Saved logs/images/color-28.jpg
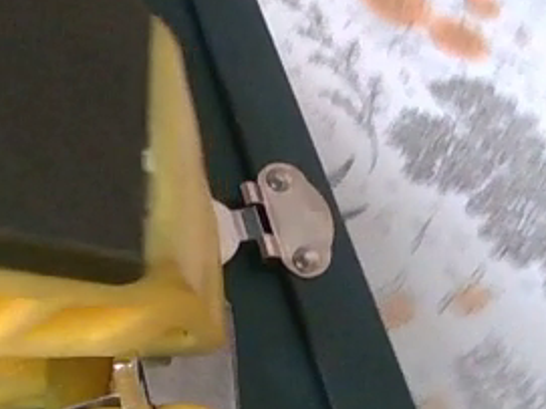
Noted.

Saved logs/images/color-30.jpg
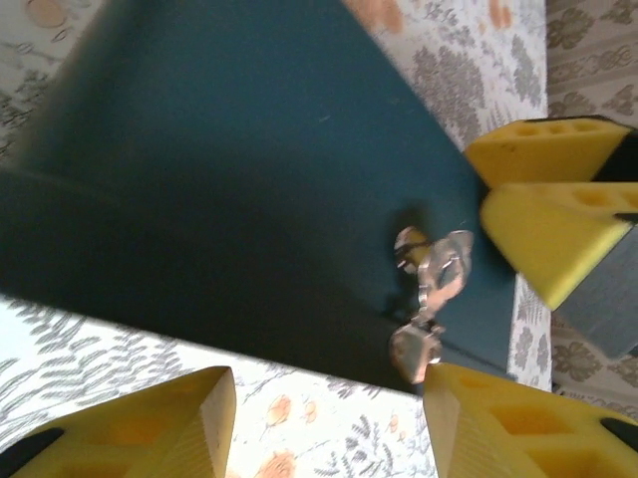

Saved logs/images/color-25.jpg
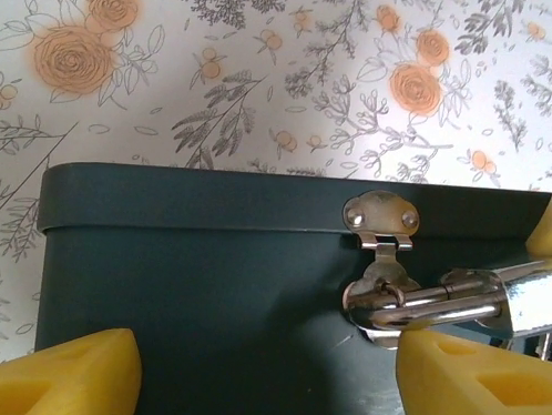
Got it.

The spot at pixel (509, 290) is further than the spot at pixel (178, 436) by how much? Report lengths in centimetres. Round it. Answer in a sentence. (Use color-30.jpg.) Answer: Compared with the spot at pixel (178, 436), the spot at pixel (509, 290) is farther from the lens by 9 centimetres.
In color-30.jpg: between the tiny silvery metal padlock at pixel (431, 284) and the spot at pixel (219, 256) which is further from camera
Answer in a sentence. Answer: Comparing how far the tiny silvery metal padlock at pixel (431, 284) and the spot at pixel (219, 256) are from the camera, the farther is the tiny silvery metal padlock at pixel (431, 284).
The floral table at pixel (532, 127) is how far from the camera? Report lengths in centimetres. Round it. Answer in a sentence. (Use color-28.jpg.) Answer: Measured from the camera, the floral table at pixel (532, 127) is 43 centimetres away.
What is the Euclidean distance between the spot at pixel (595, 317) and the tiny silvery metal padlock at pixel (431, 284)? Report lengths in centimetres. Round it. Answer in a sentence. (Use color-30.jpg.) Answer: The vector from the spot at pixel (595, 317) to the tiny silvery metal padlock at pixel (431, 284) has a length of 7 centimetres.
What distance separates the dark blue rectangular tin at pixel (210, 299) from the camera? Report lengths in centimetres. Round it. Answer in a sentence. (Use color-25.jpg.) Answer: The dark blue rectangular tin at pixel (210, 299) is at a depth of 10 centimetres.
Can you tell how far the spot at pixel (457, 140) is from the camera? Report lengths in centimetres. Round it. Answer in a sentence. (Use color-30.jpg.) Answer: The range from the camera to the spot at pixel (457, 140) is 40 centimetres.
